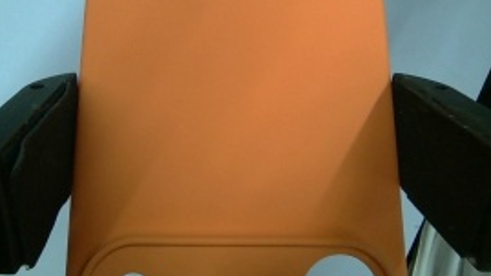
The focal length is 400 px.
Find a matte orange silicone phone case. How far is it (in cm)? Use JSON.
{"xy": [236, 183], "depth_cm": 8.8}
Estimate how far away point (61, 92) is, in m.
0.087
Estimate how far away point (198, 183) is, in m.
0.088
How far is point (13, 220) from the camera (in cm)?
6.9
